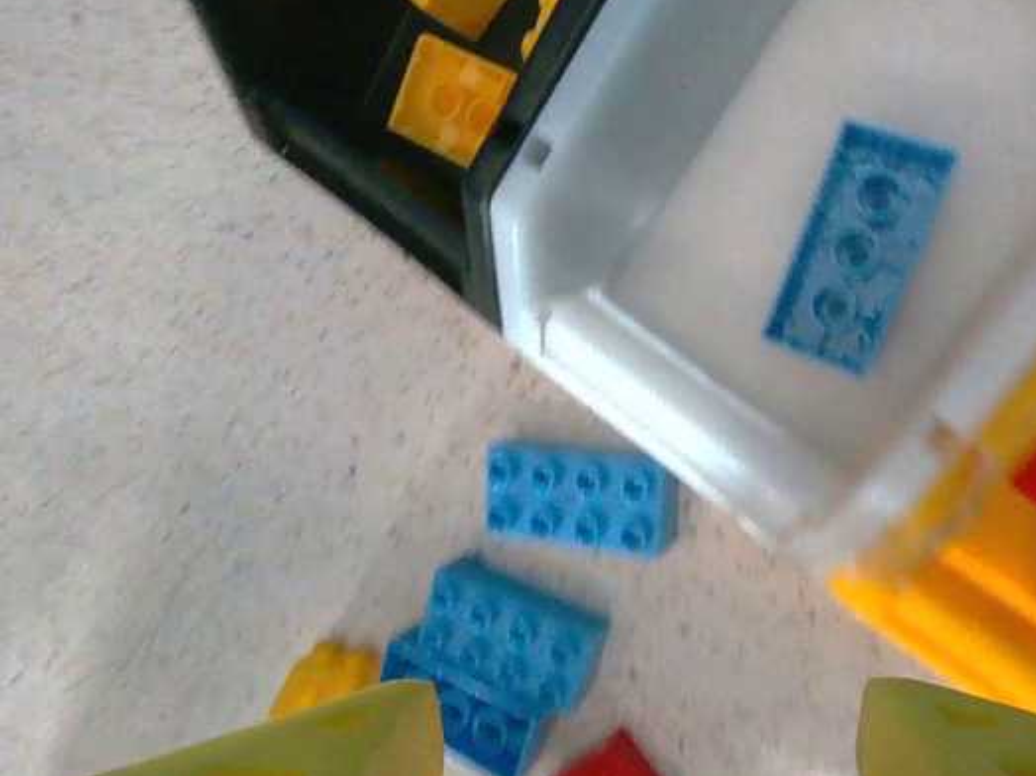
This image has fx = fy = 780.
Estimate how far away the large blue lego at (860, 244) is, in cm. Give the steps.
True size ~ 6.3 cm
Endpoints: (817, 359), (902, 137)
Size in pixels = sqrt((902 - 817)**2 + (359 - 137)**2) = 238 px
Depth = focal length * true size / size in pixels = 780 * 6.3 / 238 = 20.6 cm
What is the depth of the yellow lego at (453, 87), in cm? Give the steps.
True size ~ 3.2 cm
Endpoints: (426, 147), (469, 54)
Size in pixels = sqrt((469 - 426)**2 + (147 - 54)**2) = 102 px
Depth = focal length * true size / size in pixels = 780 * 3.2 / 102 = 24.5 cm
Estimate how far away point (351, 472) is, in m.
0.31
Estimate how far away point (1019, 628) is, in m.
0.20
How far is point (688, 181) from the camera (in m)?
0.25
